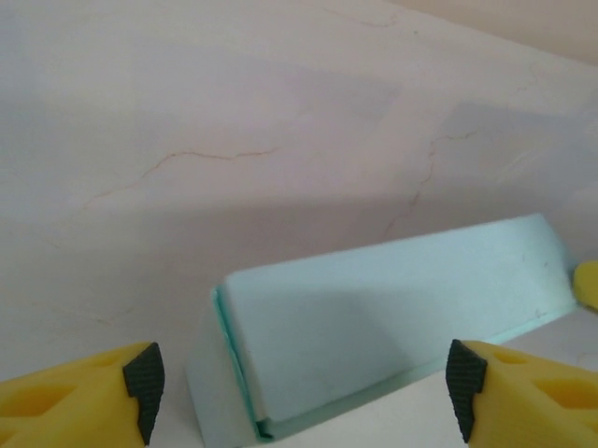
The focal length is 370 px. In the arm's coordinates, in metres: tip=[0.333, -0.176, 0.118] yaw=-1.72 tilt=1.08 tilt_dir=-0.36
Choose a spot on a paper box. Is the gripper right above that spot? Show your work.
Paper box: at (374, 313)
Spot straight below the gripper: (301, 362)
Offset right in the picture ≈ 0.023 m
Offset up in the picture ≈ 0.017 m
Picture right, in the arm's axes = (cos(yaw), sin(yaw)) = (cos(-1.72), sin(-1.72)) = (-0.149, -0.989)
Picture up, in the arm's axes = (-sin(yaw), cos(yaw)) = (0.989, -0.149)
Move = offset right * picture right + offset up * picture up = 0.023 * (-0.149, -0.989) + 0.017 * (0.989, -0.149) = (0.013, -0.025) m
New position = tip + move = (0.333, -0.176) + (0.013, -0.025) = (0.346, -0.201) m
Distance to move = sqrt(0.013^2 + (-0.025)^2) = 0.028 m
Lined up (within 0.02 m)? 0.028 >= 0.02, so no
